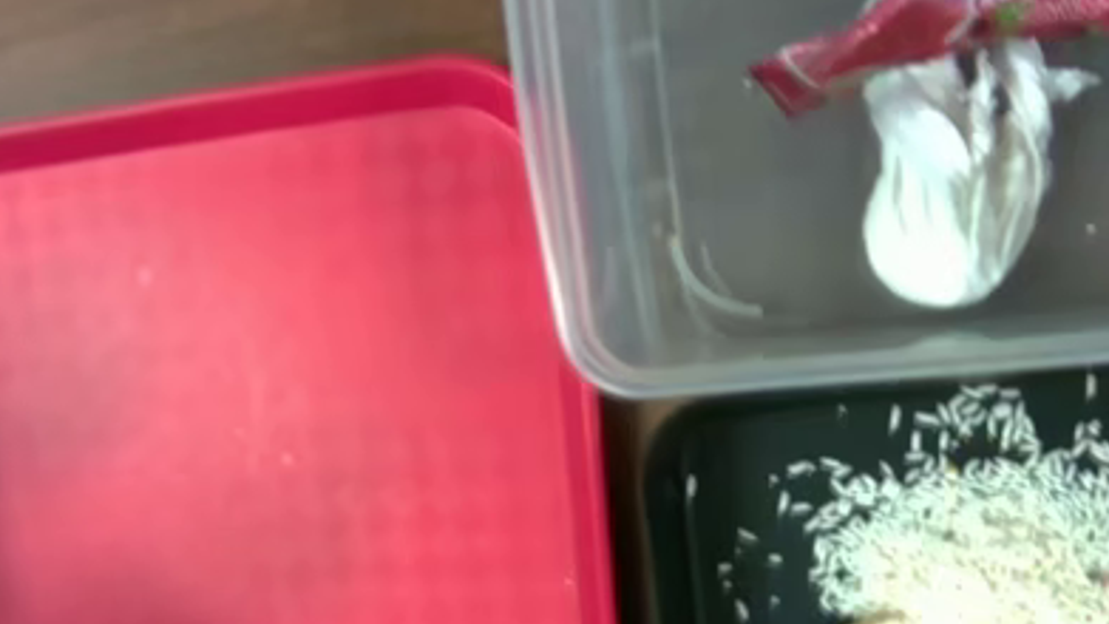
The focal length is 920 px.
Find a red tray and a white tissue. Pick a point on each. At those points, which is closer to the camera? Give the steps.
Red tray: at (236, 438), depth ≈ 35.4 cm
White tissue: at (962, 137), depth ≈ 26.1 cm
Depths: 26.1 < 35.4
Closer: white tissue
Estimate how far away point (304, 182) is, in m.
0.337
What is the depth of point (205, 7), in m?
0.340
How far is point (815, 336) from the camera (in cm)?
30.4
